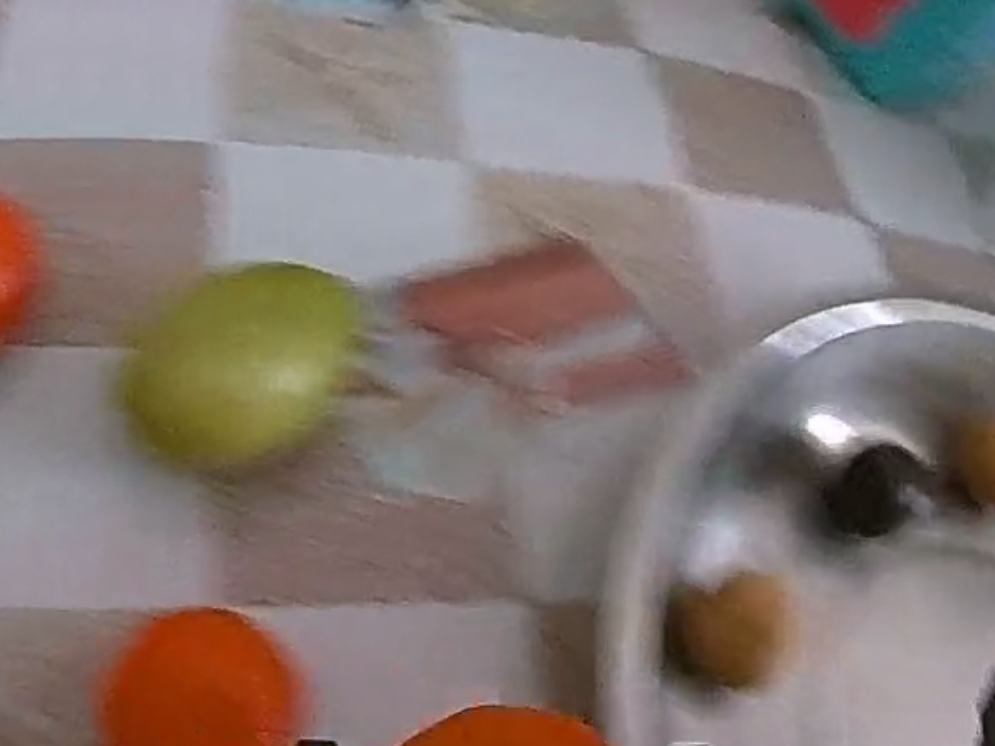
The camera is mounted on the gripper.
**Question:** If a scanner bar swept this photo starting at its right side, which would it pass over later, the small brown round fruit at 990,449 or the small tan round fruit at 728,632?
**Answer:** the small tan round fruit

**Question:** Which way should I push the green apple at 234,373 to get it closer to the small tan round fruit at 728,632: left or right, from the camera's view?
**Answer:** right

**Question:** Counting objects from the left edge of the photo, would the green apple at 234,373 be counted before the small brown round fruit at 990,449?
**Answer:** yes

